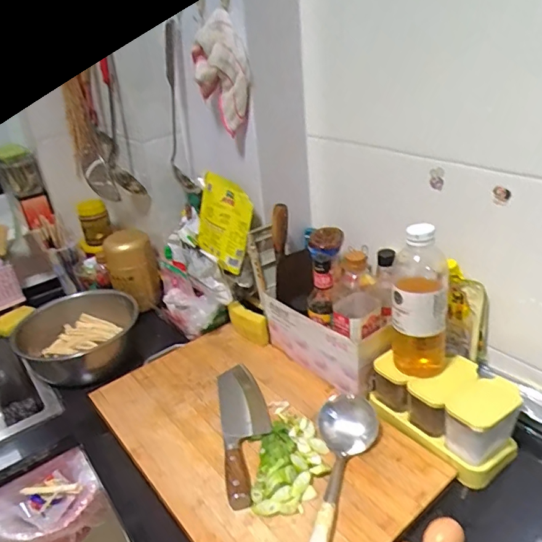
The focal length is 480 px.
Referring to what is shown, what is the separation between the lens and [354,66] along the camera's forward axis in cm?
91.7

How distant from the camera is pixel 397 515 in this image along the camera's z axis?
0.622m

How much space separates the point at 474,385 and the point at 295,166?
50.9 cm

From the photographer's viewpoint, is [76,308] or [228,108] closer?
[228,108]

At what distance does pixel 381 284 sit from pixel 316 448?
0.943ft

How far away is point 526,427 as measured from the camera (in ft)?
2.410

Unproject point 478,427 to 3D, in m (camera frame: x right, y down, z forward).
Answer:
(0.276, 0.208, 0.631)

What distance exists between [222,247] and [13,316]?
552 millimetres

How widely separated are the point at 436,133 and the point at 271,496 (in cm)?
75.1

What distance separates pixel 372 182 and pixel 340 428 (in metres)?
0.522

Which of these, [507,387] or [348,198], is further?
[348,198]

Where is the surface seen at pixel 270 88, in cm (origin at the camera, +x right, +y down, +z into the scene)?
(-0.1, -33.6, 87.9)

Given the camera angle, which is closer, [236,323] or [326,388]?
[326,388]

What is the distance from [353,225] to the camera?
1016 millimetres

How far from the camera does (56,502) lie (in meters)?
0.783

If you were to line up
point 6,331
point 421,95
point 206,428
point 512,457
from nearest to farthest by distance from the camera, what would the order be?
1. point 512,457
2. point 206,428
3. point 421,95
4. point 6,331

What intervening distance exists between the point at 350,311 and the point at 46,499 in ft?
1.945

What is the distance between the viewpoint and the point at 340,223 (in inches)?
39.64

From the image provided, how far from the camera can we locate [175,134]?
3.378 feet

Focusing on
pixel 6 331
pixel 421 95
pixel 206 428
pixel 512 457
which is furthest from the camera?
pixel 6 331

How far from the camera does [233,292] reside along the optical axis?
3.269ft

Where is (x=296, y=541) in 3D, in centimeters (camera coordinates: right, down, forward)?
(3.3, 34.7, 61.1)

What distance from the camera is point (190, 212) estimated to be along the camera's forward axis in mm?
1042
